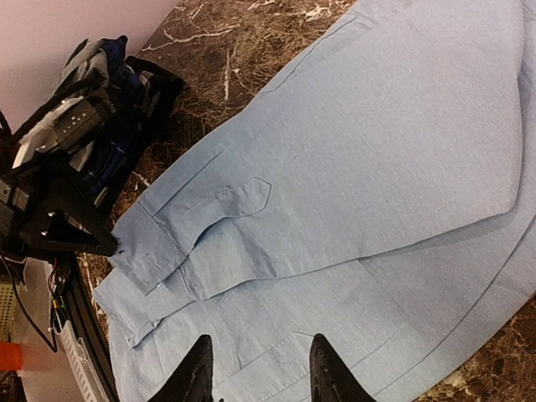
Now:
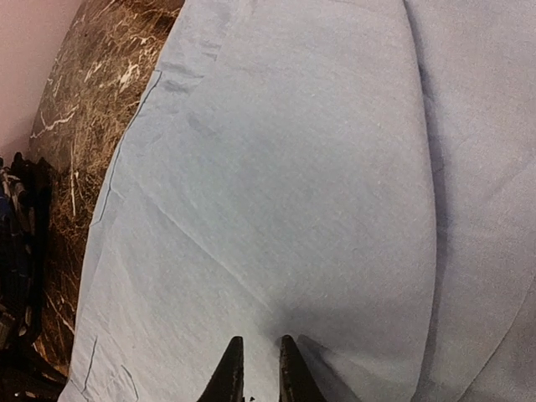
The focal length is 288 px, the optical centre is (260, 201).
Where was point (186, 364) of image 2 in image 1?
[377, 194]
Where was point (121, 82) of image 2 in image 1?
[308, 15]
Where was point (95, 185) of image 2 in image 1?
[267, 77]
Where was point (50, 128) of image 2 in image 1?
[185, 41]
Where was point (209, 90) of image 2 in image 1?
[412, 35]
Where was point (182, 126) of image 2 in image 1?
[390, 48]
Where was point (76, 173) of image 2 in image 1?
[236, 70]
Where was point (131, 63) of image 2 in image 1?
[319, 5]
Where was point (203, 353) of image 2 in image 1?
[398, 182]
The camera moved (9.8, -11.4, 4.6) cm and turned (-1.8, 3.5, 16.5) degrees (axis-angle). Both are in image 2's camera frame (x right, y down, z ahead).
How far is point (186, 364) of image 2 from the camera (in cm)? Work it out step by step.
Match in image 1: (377, 194)
Lens distortion: too large to triangulate
Estimated depth ≈ 13.0 cm
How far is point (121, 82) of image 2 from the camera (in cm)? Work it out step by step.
Match in image 1: (308, 15)
Lens distortion: too large to triangulate
Estimated depth ≈ 21.9 cm
